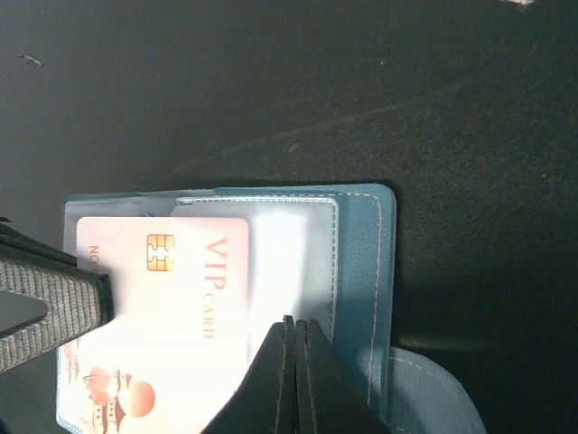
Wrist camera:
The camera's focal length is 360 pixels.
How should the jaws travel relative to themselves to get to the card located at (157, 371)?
4.4 cm to the left, 2.2 cm down and 0.8 cm forward
